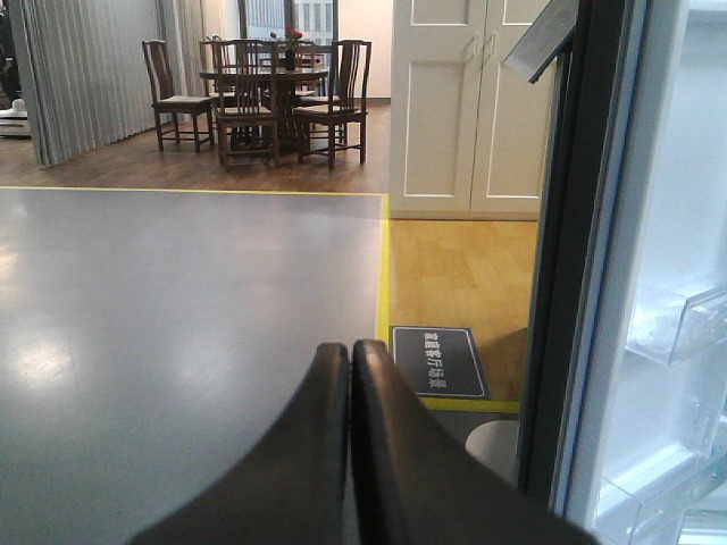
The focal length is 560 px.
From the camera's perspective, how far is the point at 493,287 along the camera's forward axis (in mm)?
2442

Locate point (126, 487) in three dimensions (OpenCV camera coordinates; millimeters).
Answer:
(-541, 579, 1368)

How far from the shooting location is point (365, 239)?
3.054 meters

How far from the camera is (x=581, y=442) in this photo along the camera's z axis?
0.701 m

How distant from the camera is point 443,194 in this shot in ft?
11.308

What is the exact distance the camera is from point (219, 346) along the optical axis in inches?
78.29

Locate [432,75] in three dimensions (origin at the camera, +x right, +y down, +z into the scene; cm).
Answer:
(46.9, -99.2, 321.6)

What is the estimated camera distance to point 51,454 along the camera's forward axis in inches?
58.26

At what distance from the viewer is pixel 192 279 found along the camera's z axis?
8.354ft

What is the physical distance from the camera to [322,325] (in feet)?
6.994

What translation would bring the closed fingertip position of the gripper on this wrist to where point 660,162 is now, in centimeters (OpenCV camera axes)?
(34.3, -12.5, 50.3)

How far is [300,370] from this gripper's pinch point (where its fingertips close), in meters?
1.766

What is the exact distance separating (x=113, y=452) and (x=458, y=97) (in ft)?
8.444

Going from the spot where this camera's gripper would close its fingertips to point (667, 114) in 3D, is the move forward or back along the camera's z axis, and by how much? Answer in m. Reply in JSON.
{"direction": "forward", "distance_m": 0.440}

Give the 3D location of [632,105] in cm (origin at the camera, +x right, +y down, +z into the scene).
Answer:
(28.4, -14.5, 56.8)

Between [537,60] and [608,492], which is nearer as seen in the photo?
[608,492]

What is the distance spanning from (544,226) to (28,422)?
1564 mm

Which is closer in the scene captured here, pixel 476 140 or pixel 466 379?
pixel 466 379

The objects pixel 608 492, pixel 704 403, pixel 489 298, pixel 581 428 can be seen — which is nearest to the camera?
pixel 581 428

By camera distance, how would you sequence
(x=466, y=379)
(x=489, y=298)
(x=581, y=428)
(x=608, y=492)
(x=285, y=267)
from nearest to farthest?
(x=581, y=428) < (x=608, y=492) < (x=466, y=379) < (x=489, y=298) < (x=285, y=267)

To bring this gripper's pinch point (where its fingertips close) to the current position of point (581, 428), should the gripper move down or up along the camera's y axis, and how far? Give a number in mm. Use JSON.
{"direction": "down", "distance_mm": 192}

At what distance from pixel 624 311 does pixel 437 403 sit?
111.8 centimetres

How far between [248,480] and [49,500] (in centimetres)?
155.1

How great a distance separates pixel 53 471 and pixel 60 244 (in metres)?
1.850

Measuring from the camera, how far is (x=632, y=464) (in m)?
0.797

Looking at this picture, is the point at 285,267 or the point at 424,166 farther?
the point at 424,166

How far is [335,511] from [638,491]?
89.5 centimetres
